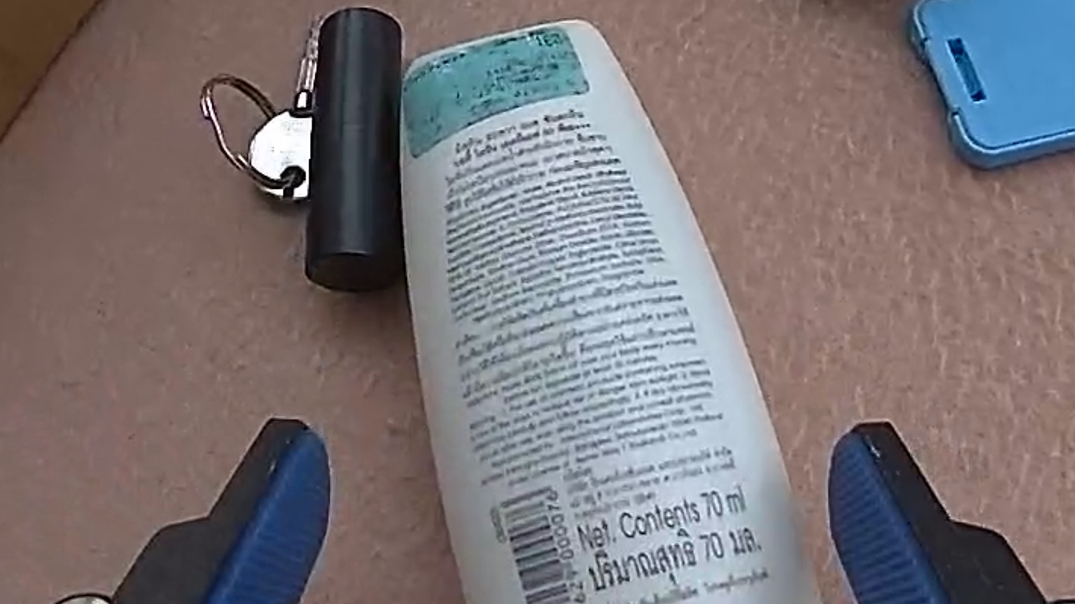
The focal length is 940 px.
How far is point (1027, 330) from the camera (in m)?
0.141
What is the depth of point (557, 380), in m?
0.120
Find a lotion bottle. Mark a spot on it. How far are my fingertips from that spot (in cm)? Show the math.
Where the fingertips would meet: pixel (584, 452), depth ≈ 12.9 cm
Lotion bottle: pixel (588, 370), depth ≈ 12.0 cm
Forward = object depth − fingertip depth = 12.0 − 12.9 = -0.9 cm
Right of the fingertips ≈ 0.0 cm
Down from the fingertips ≈ -1.4 cm
Total distance = √(forward² + right² + down²) = √((-0.9)² + 0.0² + (-1.4)²) = 1.7 cm
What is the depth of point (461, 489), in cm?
12.1
